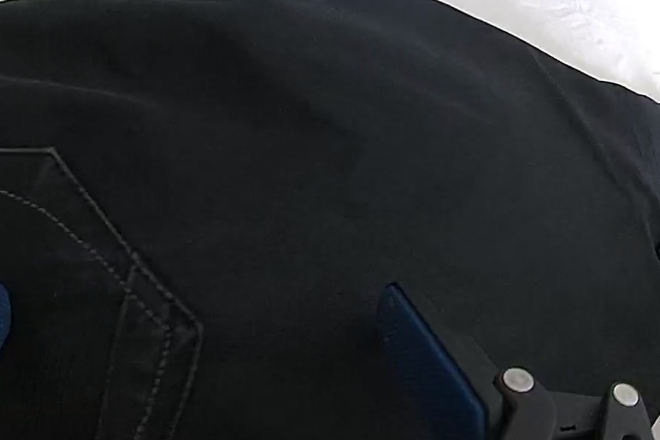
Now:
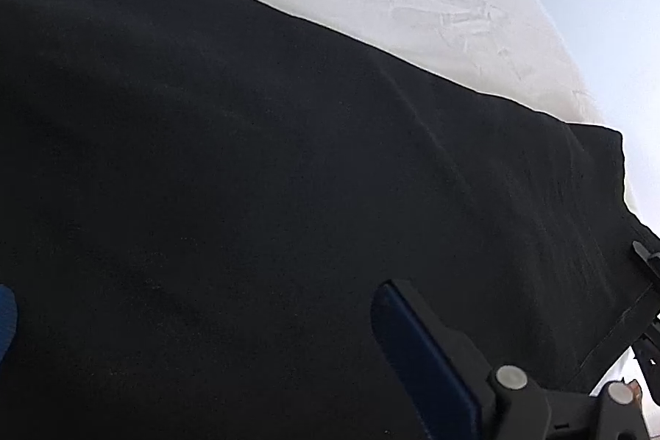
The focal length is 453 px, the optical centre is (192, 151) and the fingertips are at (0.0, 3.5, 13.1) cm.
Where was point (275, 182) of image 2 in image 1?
[501, 164]
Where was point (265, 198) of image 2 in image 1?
[497, 178]
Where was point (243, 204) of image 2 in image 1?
[486, 184]
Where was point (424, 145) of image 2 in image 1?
[578, 127]
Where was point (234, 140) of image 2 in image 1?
[468, 128]
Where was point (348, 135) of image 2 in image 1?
[534, 120]
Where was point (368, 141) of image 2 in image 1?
[546, 125]
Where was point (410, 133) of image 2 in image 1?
[568, 117]
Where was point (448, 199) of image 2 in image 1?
[601, 173]
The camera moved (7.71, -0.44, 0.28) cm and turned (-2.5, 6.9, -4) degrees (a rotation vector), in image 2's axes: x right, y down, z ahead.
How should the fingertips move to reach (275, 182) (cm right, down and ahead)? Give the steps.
Match in image 1: (501, 164)
Lens distortion: too large to triangulate
Depth ≈ 16.6 cm
Right of the camera = (x - centre x) * depth / focal length = (275 - 192) * 16.6 / 453 = 3.0 cm
Down from the camera = (y - centre y) * depth / focal length = (182 - 151) * 16.6 / 453 = 1.1 cm
From the fingertips = (right, down, depth) - fingertips = (3.0, 1.1, 16.6) - (0.0, 3.5, 13.1) = (3.0, -2.4, 3.5) cm
Between the fingers? no
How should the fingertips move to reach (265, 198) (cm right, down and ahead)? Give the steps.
Match in image 1: (497, 178)
Lens distortion: too large to triangulate
Depth ≈ 16.2 cm
Right of the camera = (x - centre x) * depth / focal length = (265 - 192) * 16.2 / 453 = 2.6 cm
Down from the camera = (y - centre y) * depth / focal length = (198 - 151) * 16.2 / 453 = 1.7 cm
From the fingertips = (right, down, depth) - fingertips = (2.6, 1.7, 16.2) - (0.0, 3.5, 13.1) = (2.6, -1.8, 3.1) cm
Between the fingers? no
